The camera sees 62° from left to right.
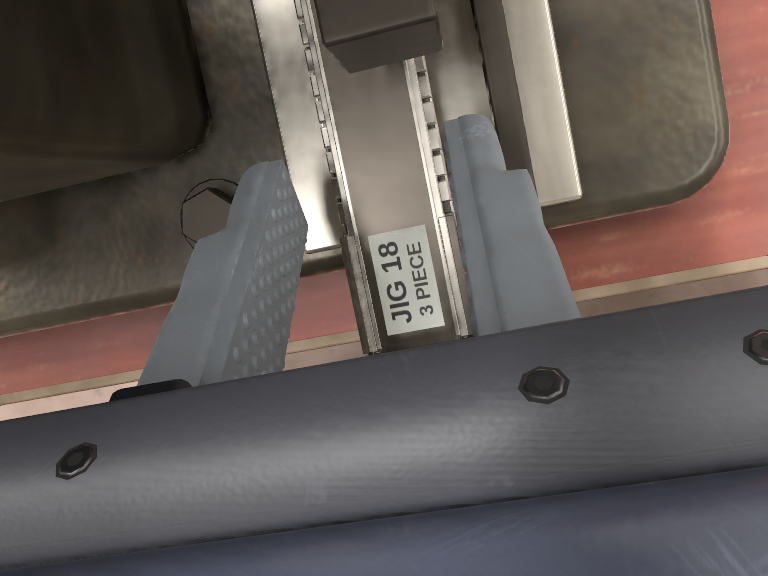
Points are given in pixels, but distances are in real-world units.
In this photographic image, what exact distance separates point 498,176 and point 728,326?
0.205ft

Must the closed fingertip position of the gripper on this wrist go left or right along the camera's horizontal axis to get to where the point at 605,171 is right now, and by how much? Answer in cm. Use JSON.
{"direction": "right", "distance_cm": 7.3}

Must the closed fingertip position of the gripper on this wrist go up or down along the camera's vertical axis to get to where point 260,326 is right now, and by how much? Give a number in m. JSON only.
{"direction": "down", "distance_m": 0.034}

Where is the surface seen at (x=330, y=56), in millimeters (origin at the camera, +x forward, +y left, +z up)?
(171, 14, 62)

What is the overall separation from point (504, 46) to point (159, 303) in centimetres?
14.7

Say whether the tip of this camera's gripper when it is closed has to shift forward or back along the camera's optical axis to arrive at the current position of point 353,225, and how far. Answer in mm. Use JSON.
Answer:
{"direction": "forward", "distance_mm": 21}

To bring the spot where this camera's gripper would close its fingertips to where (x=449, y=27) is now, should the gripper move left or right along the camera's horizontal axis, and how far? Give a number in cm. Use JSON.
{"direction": "right", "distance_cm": 2.2}

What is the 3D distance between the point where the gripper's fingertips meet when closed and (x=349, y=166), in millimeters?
22

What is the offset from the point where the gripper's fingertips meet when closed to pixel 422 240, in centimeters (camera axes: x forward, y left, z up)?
(1.9, -1.3, -1.4)

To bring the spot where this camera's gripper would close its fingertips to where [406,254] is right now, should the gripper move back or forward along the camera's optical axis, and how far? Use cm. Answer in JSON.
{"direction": "forward", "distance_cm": 2.0}

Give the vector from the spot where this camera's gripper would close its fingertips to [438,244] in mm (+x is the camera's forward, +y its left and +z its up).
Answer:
(19, -18, -15)

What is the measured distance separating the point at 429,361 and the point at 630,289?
0.616 feet

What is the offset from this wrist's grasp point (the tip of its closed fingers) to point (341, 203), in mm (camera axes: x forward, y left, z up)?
(27, 9, -3)

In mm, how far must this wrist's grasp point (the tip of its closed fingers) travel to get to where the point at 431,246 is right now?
29

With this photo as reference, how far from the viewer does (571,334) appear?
2.60 inches

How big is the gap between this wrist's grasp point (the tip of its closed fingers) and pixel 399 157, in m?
0.021

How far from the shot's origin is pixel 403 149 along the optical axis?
0.171 m

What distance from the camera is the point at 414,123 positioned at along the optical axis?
0.170 meters

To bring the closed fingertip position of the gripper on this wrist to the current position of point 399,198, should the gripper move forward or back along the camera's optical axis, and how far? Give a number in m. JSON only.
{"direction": "forward", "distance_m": 0.019}

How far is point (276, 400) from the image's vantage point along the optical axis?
69mm
